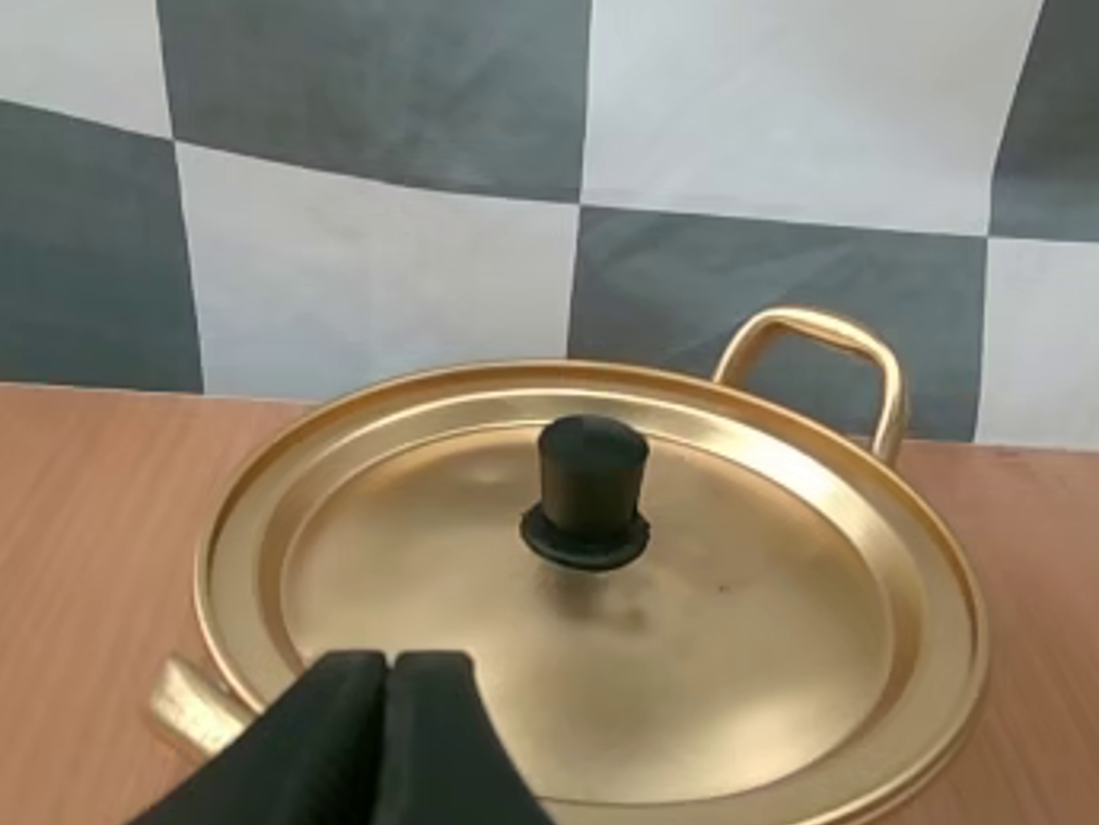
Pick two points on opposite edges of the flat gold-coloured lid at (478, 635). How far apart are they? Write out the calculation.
Real size ≈ 17.8 cm
Endpoints: (158, 692), (964, 550)
Size in the image = √((964 - 158)² + (692 - 550)²) = 818 px
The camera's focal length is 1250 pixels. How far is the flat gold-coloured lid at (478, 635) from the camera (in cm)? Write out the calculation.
Distance from the camera = focal length · real size / size in the image = 1250 · 17.8 / 818 = 27.2 cm
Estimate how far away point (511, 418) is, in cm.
33.4
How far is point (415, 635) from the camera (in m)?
0.251
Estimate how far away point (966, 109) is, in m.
0.447
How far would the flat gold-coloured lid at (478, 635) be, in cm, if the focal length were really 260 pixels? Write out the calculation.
Distance from the camera = focal length · real size / size in the image = 260 · 17.8 / 818 = 5.7 cm
